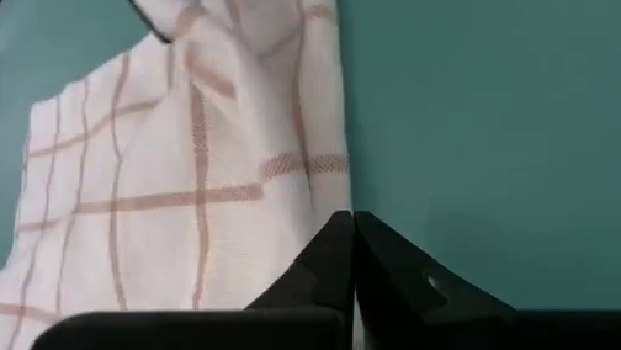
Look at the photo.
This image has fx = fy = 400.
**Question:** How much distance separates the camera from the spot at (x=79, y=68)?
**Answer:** About 34.7cm.

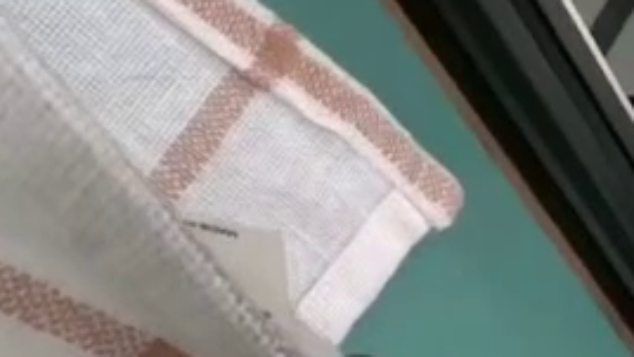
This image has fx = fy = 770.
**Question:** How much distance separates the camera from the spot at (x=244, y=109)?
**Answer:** About 14.0cm.

